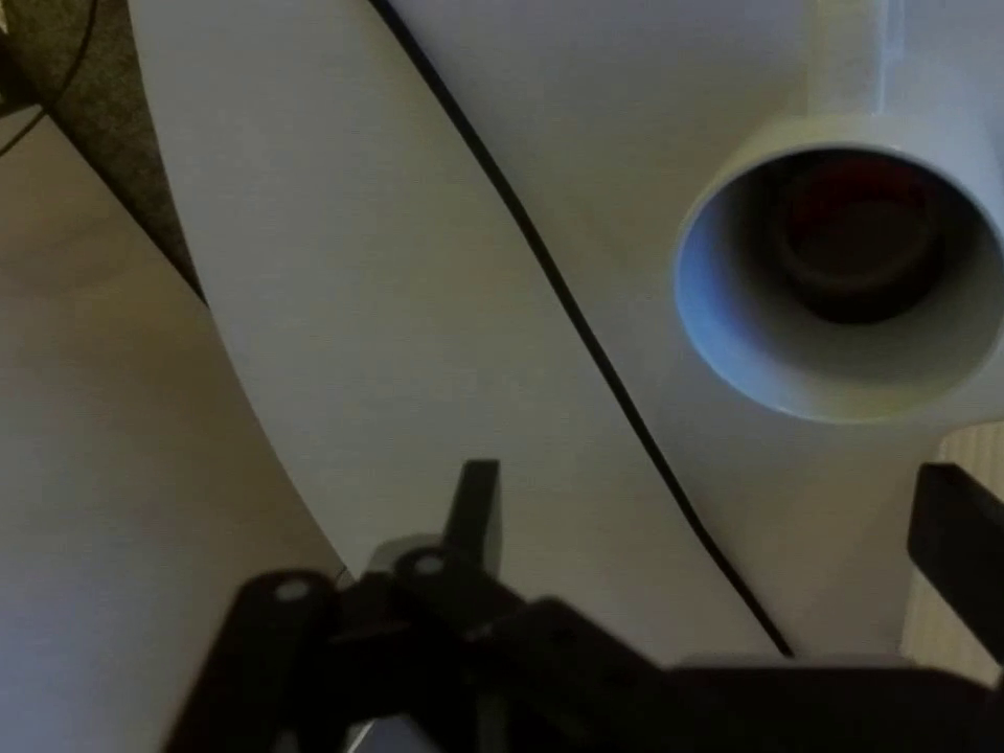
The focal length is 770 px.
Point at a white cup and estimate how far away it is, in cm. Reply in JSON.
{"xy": [833, 372], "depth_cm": 22.4}
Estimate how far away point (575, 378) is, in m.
0.40
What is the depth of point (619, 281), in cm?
35.3
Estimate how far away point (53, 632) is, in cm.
123.8
